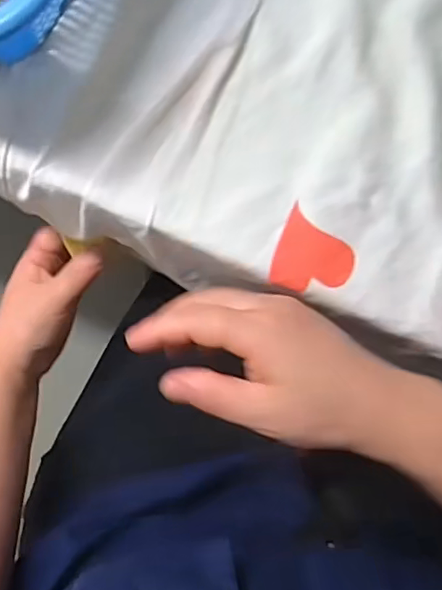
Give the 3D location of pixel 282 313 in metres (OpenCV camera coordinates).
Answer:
(0.028, 0.009, 0.287)

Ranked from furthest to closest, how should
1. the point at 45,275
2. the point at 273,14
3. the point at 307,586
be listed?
the point at 45,275 > the point at 273,14 > the point at 307,586

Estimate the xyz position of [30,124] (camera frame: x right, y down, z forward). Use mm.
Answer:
(-99, -88, 288)

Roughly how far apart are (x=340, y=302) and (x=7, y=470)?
0.786 feet

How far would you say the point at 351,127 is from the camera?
1.032 ft

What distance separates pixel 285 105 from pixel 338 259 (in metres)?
0.09

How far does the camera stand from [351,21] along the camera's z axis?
0.31 m

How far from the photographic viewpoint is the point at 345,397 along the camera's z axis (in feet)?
0.90

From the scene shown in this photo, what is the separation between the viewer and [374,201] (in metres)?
0.32

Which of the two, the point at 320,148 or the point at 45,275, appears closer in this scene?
the point at 320,148

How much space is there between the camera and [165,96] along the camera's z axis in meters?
0.30

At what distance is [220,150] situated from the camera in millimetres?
307

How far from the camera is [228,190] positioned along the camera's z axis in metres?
0.31

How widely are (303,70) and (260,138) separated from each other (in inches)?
1.62

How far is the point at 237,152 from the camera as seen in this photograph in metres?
0.31

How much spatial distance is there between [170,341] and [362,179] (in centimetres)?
13.1

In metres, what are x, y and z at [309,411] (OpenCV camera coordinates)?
(0.040, 0.055, 0.279)

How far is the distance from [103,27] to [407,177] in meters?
0.17

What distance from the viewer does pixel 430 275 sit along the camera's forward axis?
0.32 metres

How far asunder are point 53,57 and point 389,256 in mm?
205

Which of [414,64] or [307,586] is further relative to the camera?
[414,64]

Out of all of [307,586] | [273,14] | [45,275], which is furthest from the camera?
[45,275]
